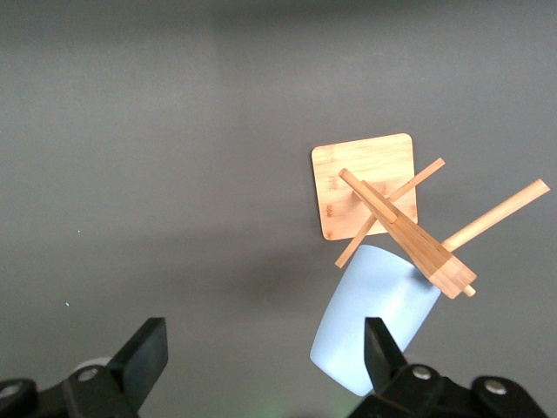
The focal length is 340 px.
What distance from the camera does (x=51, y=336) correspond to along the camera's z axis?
0.66 meters

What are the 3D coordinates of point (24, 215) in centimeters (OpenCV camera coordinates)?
(-46.1, 0.9, 60.0)

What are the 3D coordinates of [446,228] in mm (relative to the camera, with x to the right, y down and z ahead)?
(283, 31, 575)

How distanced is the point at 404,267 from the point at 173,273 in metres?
0.46

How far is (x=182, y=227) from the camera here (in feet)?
1.95

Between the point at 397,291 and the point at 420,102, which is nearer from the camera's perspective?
the point at 397,291

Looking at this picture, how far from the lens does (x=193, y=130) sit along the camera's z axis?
55.2cm

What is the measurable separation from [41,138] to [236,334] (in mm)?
488

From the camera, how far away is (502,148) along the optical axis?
0.54 meters

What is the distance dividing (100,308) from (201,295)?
200 mm

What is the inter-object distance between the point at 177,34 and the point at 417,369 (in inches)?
22.15

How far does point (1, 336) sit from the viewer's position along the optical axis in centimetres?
66.0

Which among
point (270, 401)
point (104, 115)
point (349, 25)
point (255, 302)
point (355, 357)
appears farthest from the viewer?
point (270, 401)

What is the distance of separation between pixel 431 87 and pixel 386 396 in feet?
1.75

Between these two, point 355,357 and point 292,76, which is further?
point 292,76

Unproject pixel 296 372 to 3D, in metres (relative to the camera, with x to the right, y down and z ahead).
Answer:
(0.030, 0.315, 0.652)

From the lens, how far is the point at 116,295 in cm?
62.9

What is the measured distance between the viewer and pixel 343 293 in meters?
0.28

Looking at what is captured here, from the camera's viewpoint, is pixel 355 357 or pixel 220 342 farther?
pixel 220 342

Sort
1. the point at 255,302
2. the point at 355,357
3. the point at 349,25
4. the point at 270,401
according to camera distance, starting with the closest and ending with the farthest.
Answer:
the point at 355,357 < the point at 349,25 < the point at 255,302 < the point at 270,401

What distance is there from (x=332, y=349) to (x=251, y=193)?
34.9cm

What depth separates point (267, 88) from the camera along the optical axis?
20.97 inches

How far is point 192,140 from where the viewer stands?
557mm
